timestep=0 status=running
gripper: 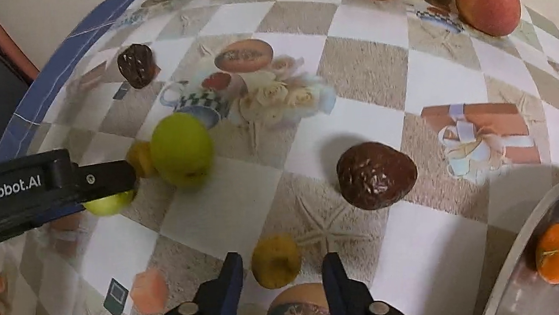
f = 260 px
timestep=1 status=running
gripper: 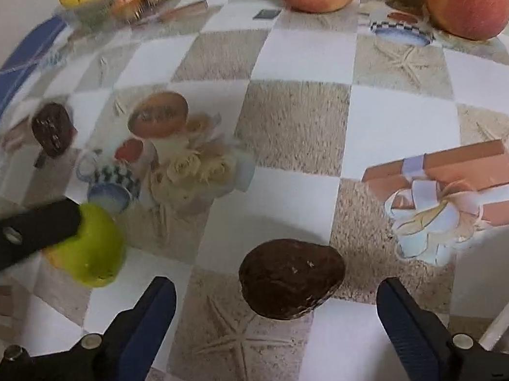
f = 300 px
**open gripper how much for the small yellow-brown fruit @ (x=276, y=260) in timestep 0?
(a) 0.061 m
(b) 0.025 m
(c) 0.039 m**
b

